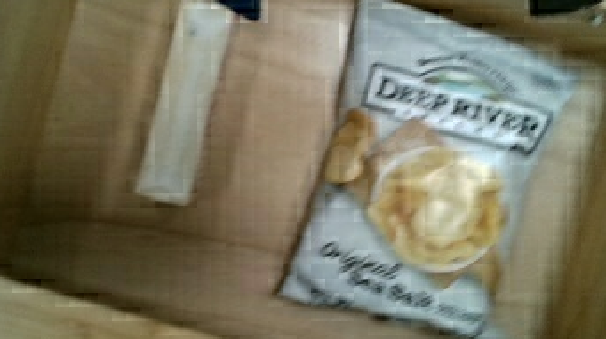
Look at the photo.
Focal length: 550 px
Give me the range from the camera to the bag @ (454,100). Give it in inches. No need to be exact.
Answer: Maybe 12 inches.
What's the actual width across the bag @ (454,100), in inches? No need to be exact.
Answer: Just about 4 inches.
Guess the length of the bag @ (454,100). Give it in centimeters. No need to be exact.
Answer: Approximately 17 centimeters.
